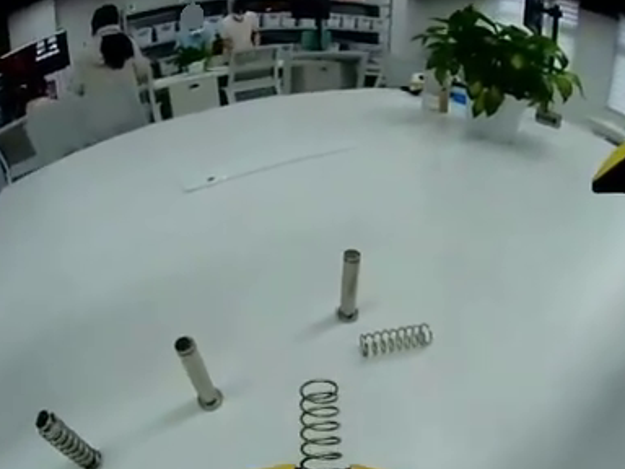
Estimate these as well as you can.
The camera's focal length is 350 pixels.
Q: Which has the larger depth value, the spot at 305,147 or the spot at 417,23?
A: spot at 417,23
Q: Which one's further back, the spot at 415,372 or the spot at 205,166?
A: spot at 205,166
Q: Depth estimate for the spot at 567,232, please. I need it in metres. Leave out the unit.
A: 0.383
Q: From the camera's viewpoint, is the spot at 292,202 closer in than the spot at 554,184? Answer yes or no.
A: Yes
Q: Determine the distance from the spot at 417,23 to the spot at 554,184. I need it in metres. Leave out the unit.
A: 6.850
